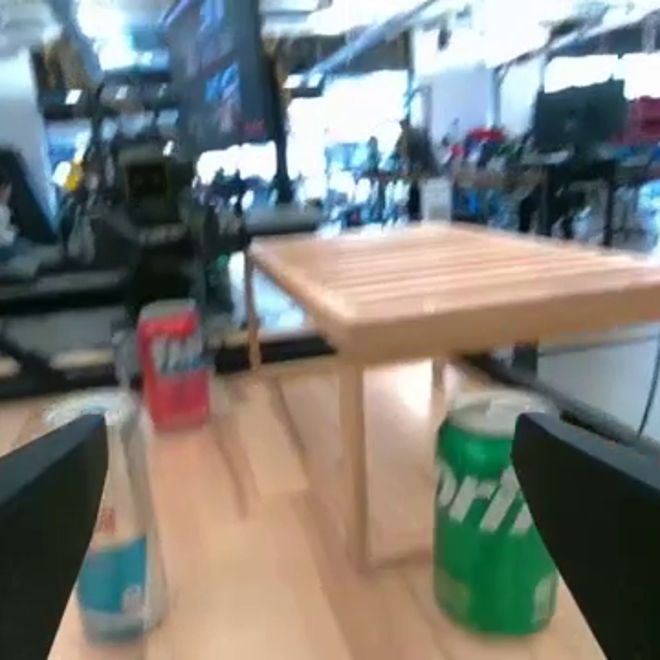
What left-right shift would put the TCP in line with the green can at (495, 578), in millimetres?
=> Right by 111 mm.
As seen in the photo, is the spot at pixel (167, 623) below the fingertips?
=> Yes.
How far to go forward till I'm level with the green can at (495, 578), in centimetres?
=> Roughly 14.4 cm.
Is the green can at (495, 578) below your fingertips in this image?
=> Yes.
